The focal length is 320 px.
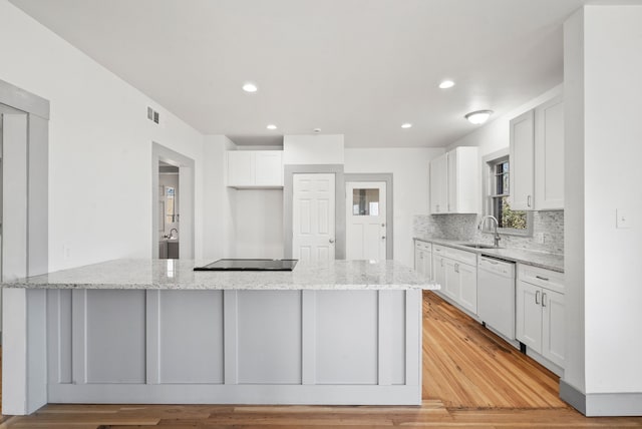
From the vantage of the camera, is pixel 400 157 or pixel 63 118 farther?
pixel 400 157

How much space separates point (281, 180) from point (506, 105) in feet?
10.1

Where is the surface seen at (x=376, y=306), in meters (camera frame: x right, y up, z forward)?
(0.37, -0.62, 2.12)

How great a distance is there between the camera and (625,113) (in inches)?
77.9

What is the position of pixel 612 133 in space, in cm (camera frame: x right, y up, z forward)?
(182, 50, 198)

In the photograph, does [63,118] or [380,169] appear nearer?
[63,118]

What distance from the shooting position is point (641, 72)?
6.49 ft

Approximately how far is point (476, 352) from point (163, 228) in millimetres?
5609

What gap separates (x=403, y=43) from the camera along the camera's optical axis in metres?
2.27

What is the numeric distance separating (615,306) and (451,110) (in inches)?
100

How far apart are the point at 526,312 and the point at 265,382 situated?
7.53ft

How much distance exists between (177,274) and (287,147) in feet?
10.0

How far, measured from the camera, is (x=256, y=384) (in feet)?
7.00

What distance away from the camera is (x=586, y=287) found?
77.2 inches

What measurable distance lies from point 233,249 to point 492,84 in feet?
13.6

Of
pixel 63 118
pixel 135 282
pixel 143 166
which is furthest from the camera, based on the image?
pixel 143 166

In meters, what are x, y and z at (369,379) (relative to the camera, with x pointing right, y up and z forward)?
(0.33, -1.11, 2.12)

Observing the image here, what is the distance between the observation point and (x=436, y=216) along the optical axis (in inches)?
228

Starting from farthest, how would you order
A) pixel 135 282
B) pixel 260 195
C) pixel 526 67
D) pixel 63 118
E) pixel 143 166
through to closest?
pixel 260 195 > pixel 143 166 > pixel 526 67 > pixel 63 118 > pixel 135 282

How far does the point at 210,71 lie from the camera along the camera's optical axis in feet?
8.89

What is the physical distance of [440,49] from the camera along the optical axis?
2361 millimetres

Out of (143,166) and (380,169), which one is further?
(380,169)

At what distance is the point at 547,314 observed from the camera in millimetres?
2531
